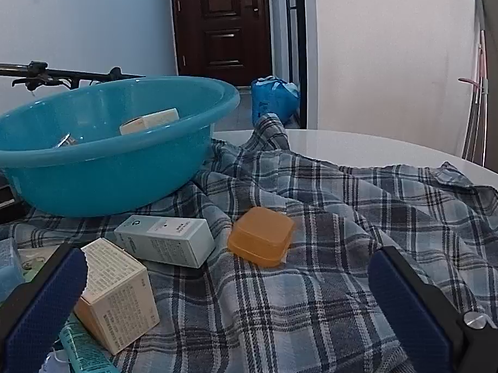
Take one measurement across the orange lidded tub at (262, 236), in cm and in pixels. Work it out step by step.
True size ~ 4.3 cm
Opposite edges: (233, 225), (289, 247)
Size in pixels = sqrt((289 - 233)**2 + (247 - 225)**2) = 60 px
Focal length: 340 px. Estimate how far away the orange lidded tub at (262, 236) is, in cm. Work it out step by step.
Depth = focal length * true size / size in pixels = 340 * 4.3 / 60 = 24.4 cm
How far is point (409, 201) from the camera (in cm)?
31.1
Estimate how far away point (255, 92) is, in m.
2.752
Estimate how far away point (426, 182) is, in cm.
34.2
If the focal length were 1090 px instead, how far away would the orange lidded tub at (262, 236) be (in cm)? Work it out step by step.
Depth = focal length * true size / size in pixels = 1090 * 4.3 / 60 = 78.1 cm
